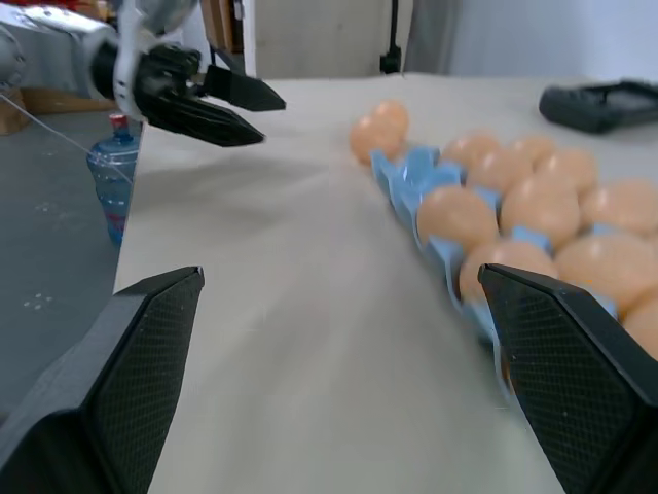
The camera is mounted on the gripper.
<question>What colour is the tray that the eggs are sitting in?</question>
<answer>The egg tray is light blue.</answer>
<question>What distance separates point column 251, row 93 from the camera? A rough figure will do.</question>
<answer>36 centimeters</answer>
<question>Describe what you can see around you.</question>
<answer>A pale tabletop fills most of the view, with a tray of brown eggs on the right and a couple more eggs just beyond its far corner. Another robot arm with a black gripper reaches in from the upper left, and a black object lies at the back right. Past the left edge of the table, a large plastic bottle and some cardboard boxes are on a grey floor.</answer>
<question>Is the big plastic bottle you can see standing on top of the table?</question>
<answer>No, the bottle is on the floor beside the table.</answer>
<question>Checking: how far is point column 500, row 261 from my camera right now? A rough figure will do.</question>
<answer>19 centimeters</answer>
